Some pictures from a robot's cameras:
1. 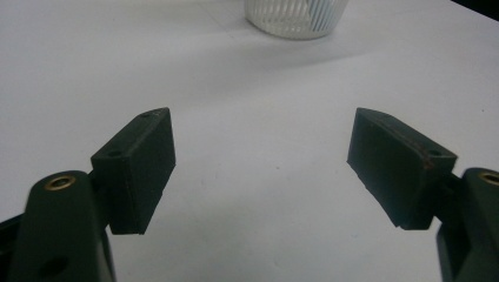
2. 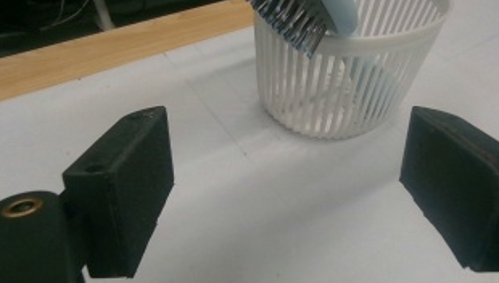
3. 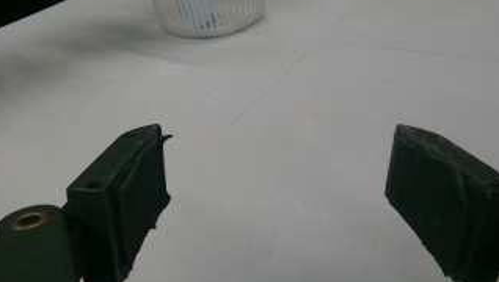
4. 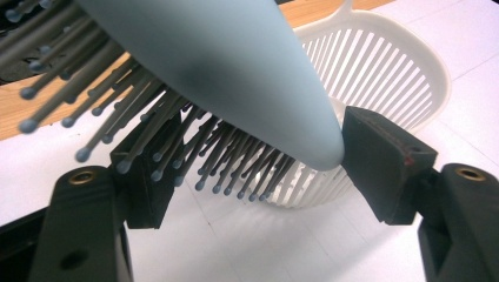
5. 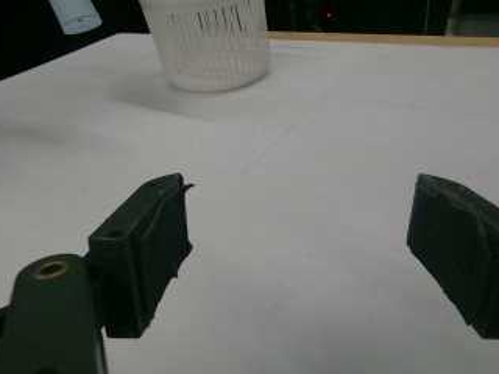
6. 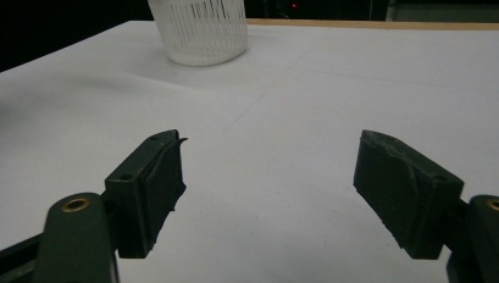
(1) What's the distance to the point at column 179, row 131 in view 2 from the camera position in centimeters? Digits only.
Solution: 27.8
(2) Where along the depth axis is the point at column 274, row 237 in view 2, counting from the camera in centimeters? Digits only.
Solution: 21.7
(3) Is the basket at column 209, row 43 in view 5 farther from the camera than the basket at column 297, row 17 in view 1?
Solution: yes
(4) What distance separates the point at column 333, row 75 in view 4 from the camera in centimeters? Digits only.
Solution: 22.1
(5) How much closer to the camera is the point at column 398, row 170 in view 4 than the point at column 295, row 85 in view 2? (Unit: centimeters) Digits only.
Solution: 16.2
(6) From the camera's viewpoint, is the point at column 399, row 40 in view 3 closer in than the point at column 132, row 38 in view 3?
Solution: yes
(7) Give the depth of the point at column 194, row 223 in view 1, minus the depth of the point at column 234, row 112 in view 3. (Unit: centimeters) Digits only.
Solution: -10.5
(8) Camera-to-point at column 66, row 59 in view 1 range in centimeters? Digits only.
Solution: 21.6
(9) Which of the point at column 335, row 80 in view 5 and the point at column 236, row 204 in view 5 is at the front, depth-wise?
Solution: point at column 236, row 204 in view 5
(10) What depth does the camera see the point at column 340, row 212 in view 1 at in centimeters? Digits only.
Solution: 16.0
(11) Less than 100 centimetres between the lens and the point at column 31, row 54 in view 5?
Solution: yes
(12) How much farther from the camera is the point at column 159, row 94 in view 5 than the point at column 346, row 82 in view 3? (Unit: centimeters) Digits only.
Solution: 13.6
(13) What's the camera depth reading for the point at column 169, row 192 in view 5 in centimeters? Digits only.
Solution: 8.8
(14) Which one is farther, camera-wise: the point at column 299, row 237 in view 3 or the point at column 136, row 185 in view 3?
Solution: point at column 299, row 237 in view 3
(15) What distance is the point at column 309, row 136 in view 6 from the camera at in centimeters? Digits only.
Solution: 21.9
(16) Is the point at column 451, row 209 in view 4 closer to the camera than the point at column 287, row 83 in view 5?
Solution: yes
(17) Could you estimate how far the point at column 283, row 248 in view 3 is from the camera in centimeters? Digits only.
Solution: 15.8
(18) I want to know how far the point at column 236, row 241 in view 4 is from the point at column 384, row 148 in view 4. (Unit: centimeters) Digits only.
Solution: 13.1
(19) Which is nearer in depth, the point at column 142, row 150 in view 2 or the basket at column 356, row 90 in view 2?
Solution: point at column 142, row 150 in view 2
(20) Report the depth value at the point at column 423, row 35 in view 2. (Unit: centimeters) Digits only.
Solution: 21.3
